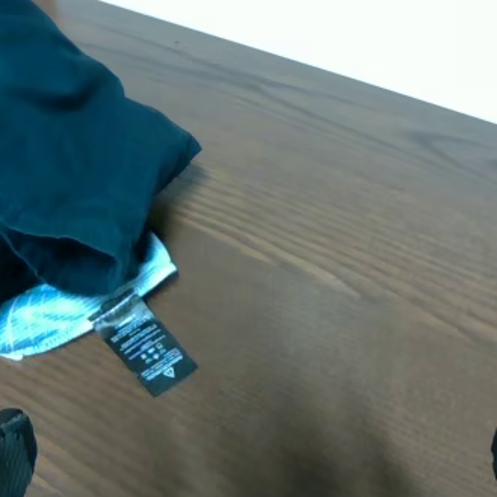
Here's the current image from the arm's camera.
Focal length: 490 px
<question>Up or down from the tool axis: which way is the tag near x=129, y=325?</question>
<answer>Down.</answer>
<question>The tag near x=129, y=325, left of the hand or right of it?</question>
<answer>Left!</answer>
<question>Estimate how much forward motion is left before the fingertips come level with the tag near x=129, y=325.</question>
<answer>Roughly 0.162 meters.</answer>
